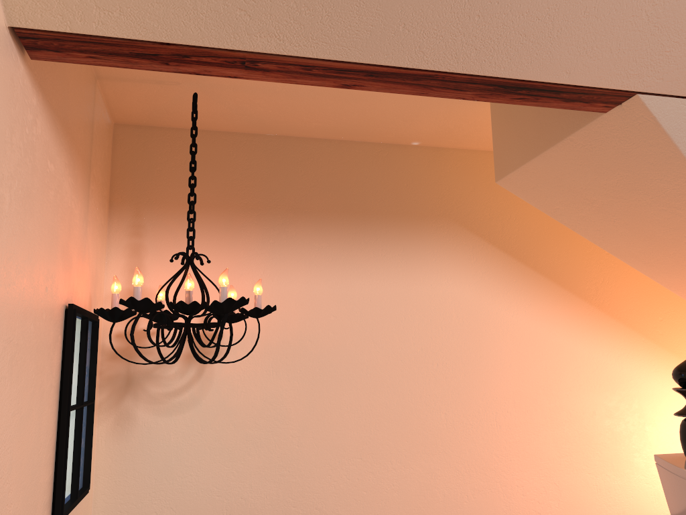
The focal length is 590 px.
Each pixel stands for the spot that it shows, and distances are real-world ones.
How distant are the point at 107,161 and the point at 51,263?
0.98 meters

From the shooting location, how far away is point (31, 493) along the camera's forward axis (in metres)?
1.51

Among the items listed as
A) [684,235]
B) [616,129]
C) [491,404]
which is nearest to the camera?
[616,129]

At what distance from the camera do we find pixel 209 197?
103 inches

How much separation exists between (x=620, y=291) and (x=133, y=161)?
7.95 ft

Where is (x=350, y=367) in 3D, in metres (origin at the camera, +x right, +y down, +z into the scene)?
(0.03, 0.38, 2.64)

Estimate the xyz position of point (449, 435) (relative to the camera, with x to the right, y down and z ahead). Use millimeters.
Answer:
(482, 700, 2697)

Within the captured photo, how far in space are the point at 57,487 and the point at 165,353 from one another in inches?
31.8

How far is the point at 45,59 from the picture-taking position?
1.37 metres

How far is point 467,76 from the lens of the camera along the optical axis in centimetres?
148

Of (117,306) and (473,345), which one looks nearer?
(117,306)

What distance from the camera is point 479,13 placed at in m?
1.36

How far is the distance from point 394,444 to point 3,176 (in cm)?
193

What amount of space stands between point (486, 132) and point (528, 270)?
2.30ft

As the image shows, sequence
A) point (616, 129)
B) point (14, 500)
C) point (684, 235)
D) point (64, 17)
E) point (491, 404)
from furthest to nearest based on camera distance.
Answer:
point (491, 404) > point (684, 235) > point (616, 129) > point (14, 500) > point (64, 17)

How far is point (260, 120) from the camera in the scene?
260cm

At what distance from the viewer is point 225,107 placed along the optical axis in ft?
8.08

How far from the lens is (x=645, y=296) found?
3036 mm

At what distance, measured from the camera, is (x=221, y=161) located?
2669 millimetres

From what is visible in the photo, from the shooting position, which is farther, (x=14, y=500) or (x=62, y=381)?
(x=62, y=381)

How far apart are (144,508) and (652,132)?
7.38ft

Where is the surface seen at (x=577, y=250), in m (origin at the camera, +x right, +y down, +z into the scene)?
(1.18, -0.16, 2.99)

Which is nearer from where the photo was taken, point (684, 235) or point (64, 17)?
point (64, 17)
